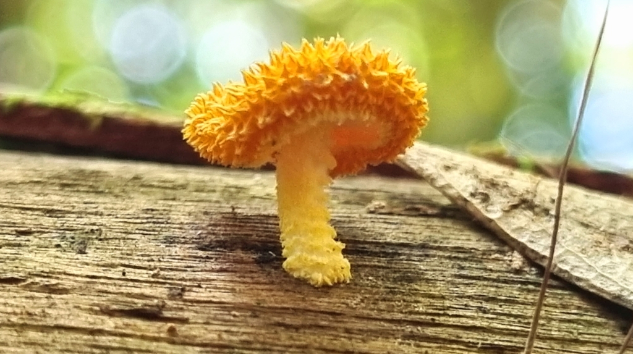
The mushroom lies at roughly 7.1cm from the camera.
The distance separating the mushroom stem at pixel 308,210 and the mushroom at pixel 310,134 is roughly 0.7cm.
The direct distance between the spot at pixel 99,256 and the spot at pixel 299,143 works out to 1.9cm.
The estimated depth of the mushroom stem at pixel 308,210 from the camera is 7.3cm.
Relative to the camera, the spot at pixel 99,256 sits at a depth of 7.1cm.
